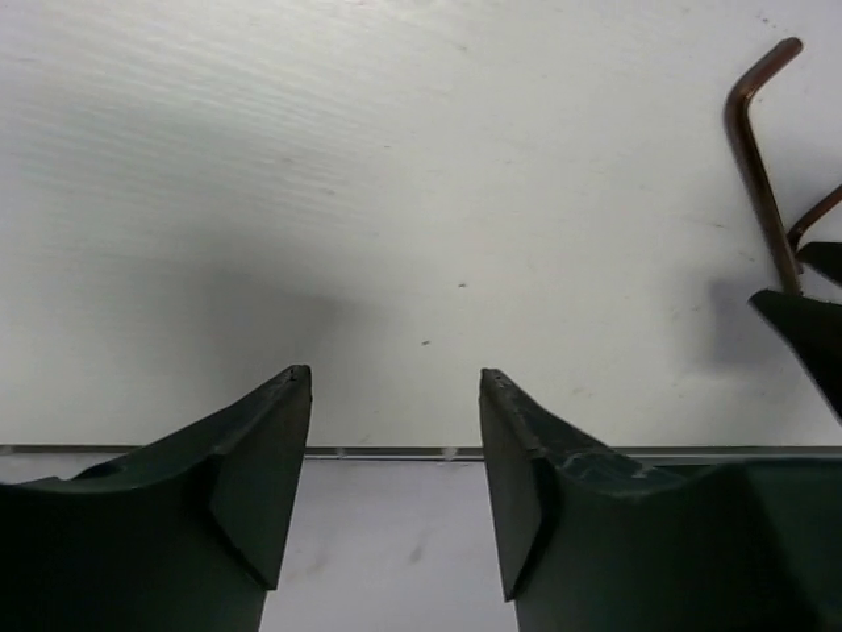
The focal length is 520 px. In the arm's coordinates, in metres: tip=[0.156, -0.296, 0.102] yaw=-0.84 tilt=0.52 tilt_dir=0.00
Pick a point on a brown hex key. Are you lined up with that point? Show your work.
Brown hex key: pixel (782, 242)
Spot straight below the gripper: (327, 267)
Error right in the picture ≈ 0.258 m
Error up in the picture ≈ -0.016 m, ignoring height (the point only appears above the landing spot because of the viewpoint)
Picture right, in the arm's axes = (cos(yaw), sin(yaw)) = (cos(-0.84), sin(-0.84)) = (0.667, -0.745)
Picture up, in the arm's axes = (-sin(yaw), cos(yaw)) = (0.745, 0.667)
Move = error right × picture right + error up × picture up = 0.258 × (0.667, -0.745) + (-0.016) × (0.745, 0.667) = (0.160, -0.203) m
Goal = tip + move = (0.156, -0.296) + (0.160, -0.203) = (0.316, -0.499) m
Distance to move = √(0.160² + (-0.203)²) = 0.258 m
Lined up (within 0.02 m)? 0.258 ≥ 0.02, so no
